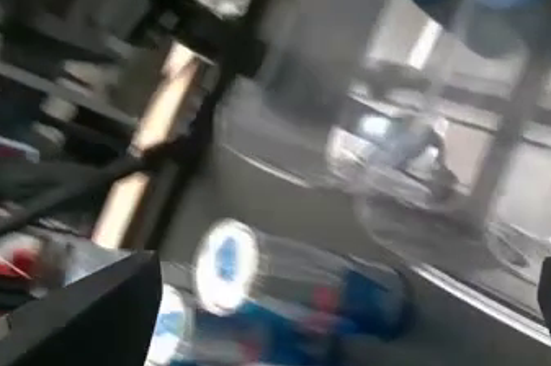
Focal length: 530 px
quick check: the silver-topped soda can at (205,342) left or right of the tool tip Left, judging by the image.
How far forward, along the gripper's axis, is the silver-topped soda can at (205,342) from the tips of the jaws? The silver-topped soda can at (205,342): 0.173 metres.
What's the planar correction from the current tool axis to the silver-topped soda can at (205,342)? The gripper should go 0.070 metres to the left and 0.152 metres down.
